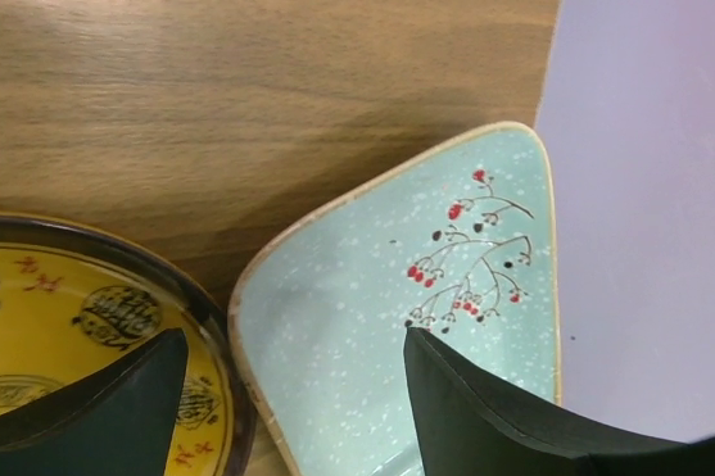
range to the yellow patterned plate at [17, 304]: 134 mm
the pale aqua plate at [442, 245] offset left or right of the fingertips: 57 mm right
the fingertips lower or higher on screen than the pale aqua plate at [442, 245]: lower
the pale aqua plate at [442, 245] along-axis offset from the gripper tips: 53 mm
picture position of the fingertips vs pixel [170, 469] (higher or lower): higher
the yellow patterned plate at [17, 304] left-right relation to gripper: left
